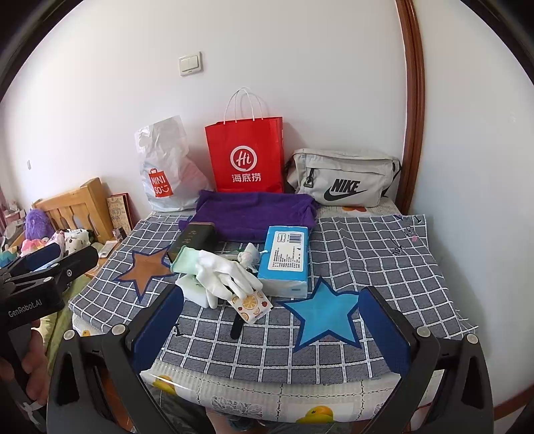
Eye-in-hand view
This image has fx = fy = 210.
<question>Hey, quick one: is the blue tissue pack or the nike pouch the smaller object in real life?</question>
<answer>blue tissue pack</answer>
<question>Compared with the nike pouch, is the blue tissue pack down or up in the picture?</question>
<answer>down</answer>
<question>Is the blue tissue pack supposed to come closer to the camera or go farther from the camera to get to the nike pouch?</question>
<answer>farther</answer>
